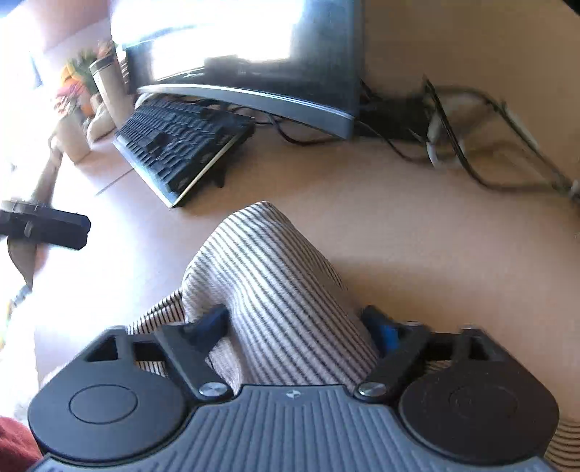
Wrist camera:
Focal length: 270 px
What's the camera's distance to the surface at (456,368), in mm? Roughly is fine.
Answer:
56 mm
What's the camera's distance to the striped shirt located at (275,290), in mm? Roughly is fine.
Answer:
117 mm
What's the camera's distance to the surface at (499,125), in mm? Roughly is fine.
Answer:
201 mm
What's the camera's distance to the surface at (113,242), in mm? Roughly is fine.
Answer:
254 mm
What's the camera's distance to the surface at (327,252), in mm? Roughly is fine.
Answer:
201 mm
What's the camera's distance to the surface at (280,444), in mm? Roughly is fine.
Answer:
40 mm
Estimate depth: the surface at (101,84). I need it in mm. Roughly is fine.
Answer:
431 mm
